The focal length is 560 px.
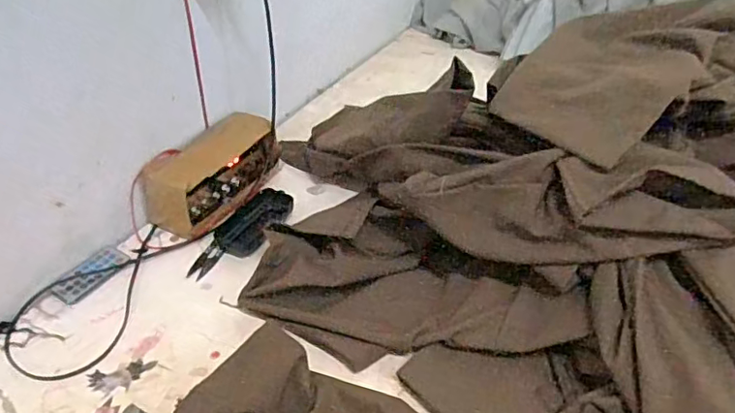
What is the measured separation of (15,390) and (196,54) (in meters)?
0.412

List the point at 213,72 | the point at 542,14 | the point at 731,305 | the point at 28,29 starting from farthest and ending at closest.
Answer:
the point at 542,14 → the point at 213,72 → the point at 28,29 → the point at 731,305

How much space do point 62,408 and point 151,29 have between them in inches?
15.68

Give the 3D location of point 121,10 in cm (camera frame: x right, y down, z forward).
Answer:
(-26.0, -20.7, 57.4)

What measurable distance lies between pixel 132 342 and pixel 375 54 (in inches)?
28.39

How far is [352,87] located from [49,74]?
0.536 m

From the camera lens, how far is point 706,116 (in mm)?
505

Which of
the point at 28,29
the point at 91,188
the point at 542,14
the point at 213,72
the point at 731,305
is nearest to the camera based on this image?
the point at 731,305

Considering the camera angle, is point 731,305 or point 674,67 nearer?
point 731,305

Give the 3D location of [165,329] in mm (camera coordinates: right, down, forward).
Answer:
(-204, 123, 546)

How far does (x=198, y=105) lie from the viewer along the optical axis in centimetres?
69.6

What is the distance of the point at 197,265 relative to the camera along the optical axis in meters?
0.620

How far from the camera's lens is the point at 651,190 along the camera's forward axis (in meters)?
0.474

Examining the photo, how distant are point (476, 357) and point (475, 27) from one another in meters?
0.723

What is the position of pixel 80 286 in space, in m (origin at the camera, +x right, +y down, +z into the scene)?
(-0.310, 0.086, 0.580)

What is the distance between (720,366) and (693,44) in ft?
0.938

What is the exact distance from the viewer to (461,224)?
53.7 cm

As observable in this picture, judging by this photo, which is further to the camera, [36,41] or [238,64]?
[238,64]

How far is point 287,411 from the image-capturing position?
45.6 cm

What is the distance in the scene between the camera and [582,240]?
494 mm

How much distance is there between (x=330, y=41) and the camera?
94.9 cm

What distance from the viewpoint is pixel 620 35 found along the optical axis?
58.3cm

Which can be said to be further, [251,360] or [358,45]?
[358,45]
